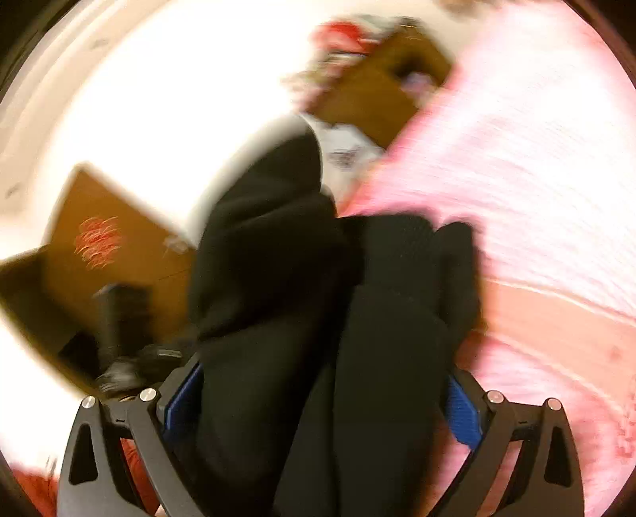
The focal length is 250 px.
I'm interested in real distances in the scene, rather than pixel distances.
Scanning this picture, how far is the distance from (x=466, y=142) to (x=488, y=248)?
4.22 inches

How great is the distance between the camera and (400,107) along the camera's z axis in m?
1.074

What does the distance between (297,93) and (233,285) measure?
64.59 inches

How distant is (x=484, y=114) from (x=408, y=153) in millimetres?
104

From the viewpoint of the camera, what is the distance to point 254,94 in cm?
126.3

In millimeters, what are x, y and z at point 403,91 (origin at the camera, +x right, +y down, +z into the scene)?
(477, -1037, 1046)

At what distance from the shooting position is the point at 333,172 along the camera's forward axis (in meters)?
1.582

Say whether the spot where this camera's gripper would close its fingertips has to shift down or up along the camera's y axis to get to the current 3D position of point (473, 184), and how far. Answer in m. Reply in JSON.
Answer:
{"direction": "up", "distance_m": 0.104}

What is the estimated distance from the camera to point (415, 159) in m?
0.220

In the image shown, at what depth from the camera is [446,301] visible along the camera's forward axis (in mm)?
113

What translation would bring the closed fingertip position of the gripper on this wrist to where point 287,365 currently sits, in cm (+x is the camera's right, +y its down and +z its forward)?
(-1.3, -0.3, -4.4)

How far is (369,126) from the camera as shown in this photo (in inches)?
47.34

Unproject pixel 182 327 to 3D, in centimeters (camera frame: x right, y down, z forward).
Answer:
(-79.7, 31.2, 122.9)

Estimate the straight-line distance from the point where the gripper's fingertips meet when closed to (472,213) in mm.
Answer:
133

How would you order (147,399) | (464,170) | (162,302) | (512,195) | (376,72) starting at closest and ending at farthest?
(147,399)
(512,195)
(464,170)
(376,72)
(162,302)

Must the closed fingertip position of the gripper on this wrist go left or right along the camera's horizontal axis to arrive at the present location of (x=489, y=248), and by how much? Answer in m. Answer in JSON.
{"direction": "right", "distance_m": 0.106}

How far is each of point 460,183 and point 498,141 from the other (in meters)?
0.058

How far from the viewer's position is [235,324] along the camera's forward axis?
0.088 m

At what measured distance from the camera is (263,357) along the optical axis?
0.278 feet

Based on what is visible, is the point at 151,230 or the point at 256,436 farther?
the point at 151,230

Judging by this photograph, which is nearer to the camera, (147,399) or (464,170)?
(147,399)

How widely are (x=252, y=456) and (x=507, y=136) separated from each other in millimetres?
260

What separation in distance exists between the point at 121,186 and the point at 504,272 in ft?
5.958

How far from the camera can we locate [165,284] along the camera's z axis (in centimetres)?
120.6

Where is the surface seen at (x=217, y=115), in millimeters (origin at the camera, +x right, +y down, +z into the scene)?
(-664, -1022, 1234)

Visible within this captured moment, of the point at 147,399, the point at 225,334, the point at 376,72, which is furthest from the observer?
the point at 376,72

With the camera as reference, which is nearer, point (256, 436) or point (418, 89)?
point (256, 436)
